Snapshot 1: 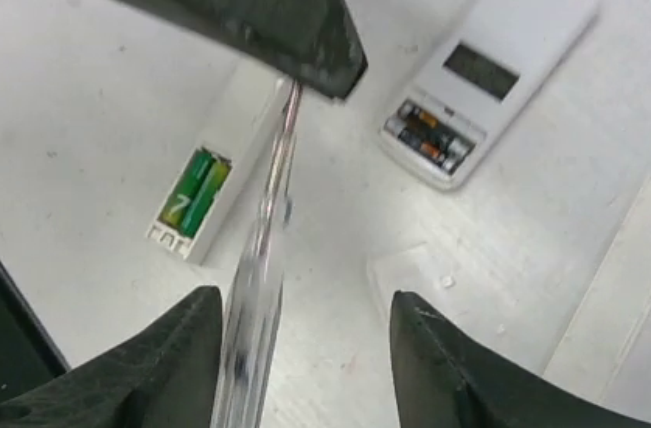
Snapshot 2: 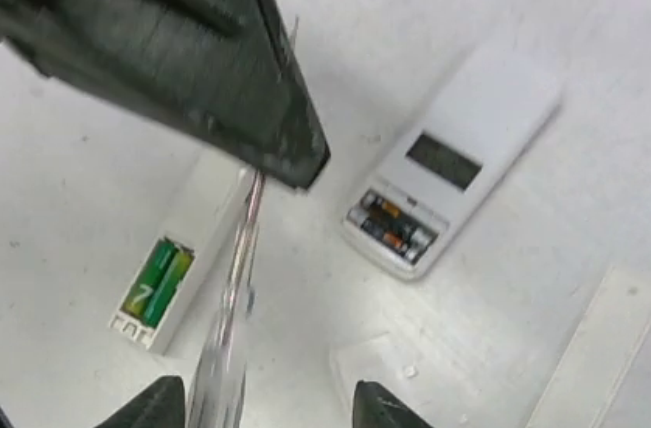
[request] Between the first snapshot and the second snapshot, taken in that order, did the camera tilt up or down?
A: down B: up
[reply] B
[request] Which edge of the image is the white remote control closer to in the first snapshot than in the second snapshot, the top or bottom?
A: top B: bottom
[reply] A
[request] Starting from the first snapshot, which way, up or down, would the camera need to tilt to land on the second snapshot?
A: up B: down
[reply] A
